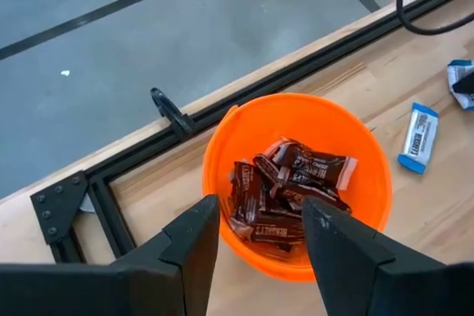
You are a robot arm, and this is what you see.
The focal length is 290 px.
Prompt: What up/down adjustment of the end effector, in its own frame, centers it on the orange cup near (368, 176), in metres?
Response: Down by 0.041 metres

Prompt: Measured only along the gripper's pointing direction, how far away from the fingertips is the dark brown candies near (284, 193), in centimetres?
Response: Roughly 13.5 centimetres

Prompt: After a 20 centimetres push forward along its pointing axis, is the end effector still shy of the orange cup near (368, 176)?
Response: No

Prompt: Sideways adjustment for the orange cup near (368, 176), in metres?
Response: Right by 0.102 metres

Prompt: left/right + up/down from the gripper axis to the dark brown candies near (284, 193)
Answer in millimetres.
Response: Right by 32 millimetres and down by 60 millimetres

